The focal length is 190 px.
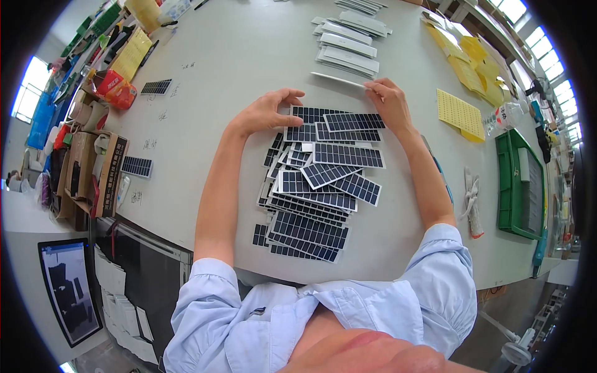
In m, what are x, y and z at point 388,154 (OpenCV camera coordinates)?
(0.190, -0.075, 0.349)

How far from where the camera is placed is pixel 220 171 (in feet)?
0.951

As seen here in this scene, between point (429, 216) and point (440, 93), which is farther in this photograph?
point (440, 93)

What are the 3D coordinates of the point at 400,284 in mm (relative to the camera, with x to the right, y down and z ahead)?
(118, 103, 171)

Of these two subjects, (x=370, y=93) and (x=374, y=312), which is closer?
(x=374, y=312)

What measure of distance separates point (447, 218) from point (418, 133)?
0.574 feet

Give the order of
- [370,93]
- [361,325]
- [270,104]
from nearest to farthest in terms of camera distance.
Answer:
[361,325]
[270,104]
[370,93]

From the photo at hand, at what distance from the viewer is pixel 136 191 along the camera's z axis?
13.96 inches

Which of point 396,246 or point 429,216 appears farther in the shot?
point 396,246

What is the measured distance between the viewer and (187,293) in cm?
18.4

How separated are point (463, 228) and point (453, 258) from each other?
0.864 feet

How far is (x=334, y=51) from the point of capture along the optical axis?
0.360 m

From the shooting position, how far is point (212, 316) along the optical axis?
17.4 cm

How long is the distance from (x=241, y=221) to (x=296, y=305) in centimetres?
19.6

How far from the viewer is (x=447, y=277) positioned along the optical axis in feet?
0.507

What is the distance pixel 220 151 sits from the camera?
0.942 ft

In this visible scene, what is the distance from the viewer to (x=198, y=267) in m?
0.235

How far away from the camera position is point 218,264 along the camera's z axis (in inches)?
9.67

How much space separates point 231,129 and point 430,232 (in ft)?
1.181

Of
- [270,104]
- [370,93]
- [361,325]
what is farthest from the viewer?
[370,93]

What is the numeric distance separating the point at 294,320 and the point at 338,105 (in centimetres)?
38.6

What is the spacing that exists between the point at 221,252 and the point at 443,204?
411 mm

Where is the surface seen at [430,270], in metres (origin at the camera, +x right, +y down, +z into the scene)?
(0.172, 0.101, 0.184)
